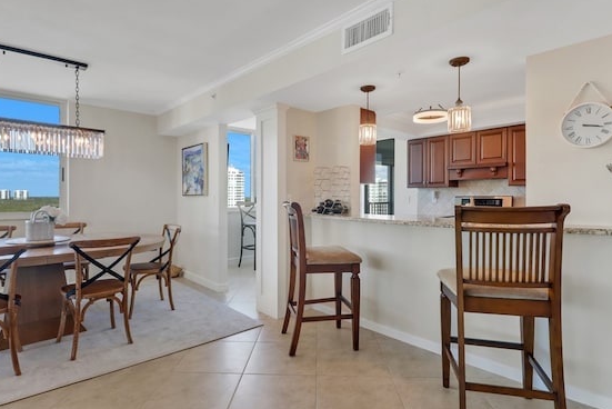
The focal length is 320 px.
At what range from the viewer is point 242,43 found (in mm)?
2675

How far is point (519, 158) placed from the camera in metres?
4.16

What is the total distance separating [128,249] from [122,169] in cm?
248

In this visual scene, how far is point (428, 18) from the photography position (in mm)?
1843

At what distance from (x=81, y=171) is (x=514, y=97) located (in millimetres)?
5186

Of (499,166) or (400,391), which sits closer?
(400,391)

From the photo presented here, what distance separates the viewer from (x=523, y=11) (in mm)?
1690

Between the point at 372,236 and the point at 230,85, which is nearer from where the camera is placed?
the point at 372,236

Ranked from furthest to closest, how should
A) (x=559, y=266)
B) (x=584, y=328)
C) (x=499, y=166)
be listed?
(x=499, y=166) > (x=584, y=328) > (x=559, y=266)

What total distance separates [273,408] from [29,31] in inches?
126

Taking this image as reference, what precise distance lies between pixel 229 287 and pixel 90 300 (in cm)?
203

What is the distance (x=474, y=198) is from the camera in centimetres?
468

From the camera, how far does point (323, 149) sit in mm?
3478

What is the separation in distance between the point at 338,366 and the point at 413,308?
771 mm

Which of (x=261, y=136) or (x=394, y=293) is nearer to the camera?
(x=394, y=293)

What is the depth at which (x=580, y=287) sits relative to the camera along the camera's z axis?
5.98 feet

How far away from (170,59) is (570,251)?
338cm

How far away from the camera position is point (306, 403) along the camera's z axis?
5.91ft

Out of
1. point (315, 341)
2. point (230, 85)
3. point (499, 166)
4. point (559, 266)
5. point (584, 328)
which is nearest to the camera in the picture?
point (559, 266)

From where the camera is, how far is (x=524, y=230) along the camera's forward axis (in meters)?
1.47

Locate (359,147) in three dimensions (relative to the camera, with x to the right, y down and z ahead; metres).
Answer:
(0.54, -0.58, 3.30)

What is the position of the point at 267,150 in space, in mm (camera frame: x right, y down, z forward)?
(-397, -547, 3317)

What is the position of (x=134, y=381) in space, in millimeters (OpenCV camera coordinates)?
(-1092, 1131, 2037)
